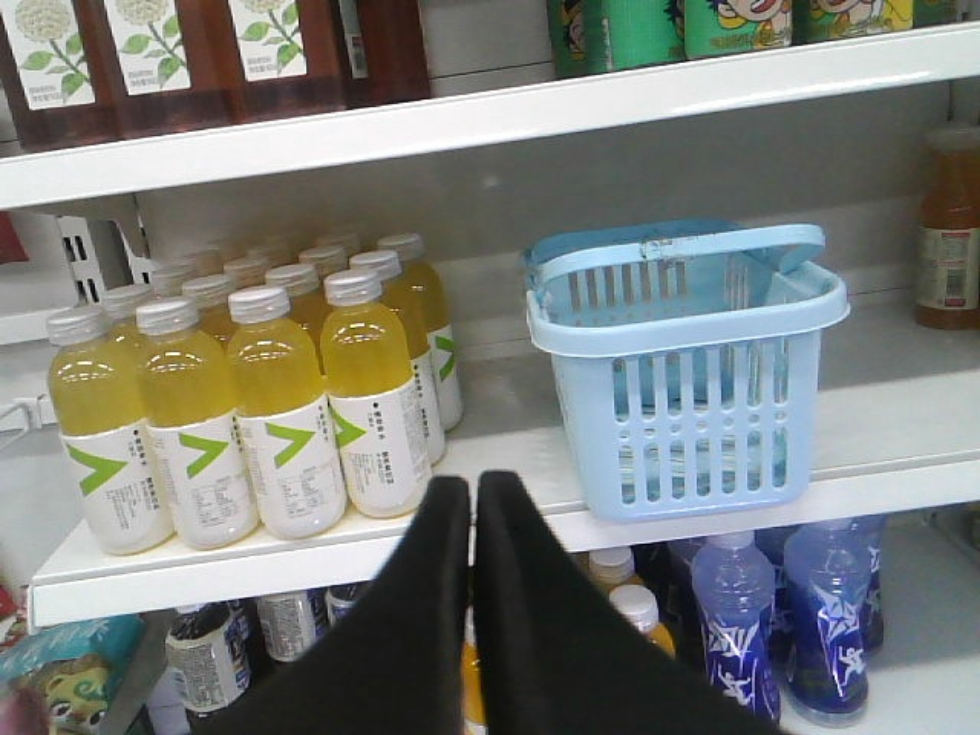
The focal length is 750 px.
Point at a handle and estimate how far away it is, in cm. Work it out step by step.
Location: (760, 245)
Opposite edges: (546, 262), (823, 247)
Size in pixels = √((823 - 546)² + (262 - 247)²) = 277 px
True size ≈ 17.7 cm
Distance from the camera = focal length · true size / size in pixels = 750 · 17.7 / 277 = 47.9 cm
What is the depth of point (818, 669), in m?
0.687
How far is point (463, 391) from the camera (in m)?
0.797
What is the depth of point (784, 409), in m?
0.485
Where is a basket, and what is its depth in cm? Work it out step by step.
Location: (682, 340)
Opposite edges: (556, 381), (818, 354)
Size in pixels = √((818 - 556)² + (381 - 354)²) = 263 px
True size ≈ 16.5 cm
Distance from the camera = focal length · true size / size in pixels = 750 · 16.5 / 263 = 47.1 cm
